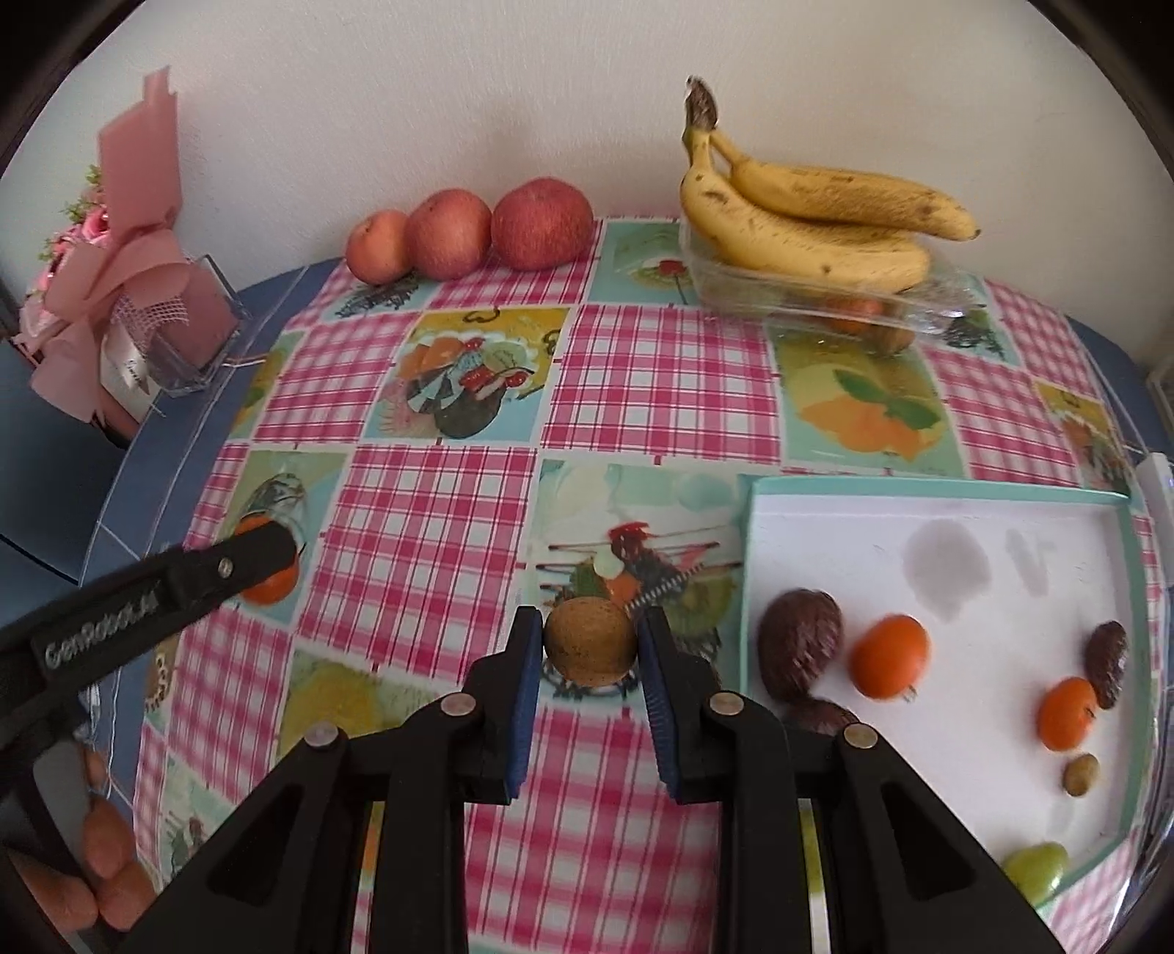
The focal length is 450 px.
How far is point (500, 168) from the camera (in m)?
0.308
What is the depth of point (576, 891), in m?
0.138
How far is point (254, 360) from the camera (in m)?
0.340
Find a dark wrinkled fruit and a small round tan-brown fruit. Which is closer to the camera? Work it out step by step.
Dark wrinkled fruit: pixel (800, 630), depth: about 14.6 cm
Small round tan-brown fruit: pixel (588, 637), depth: about 11.0 cm
Depths: 11.0 < 14.6
Closer: small round tan-brown fruit
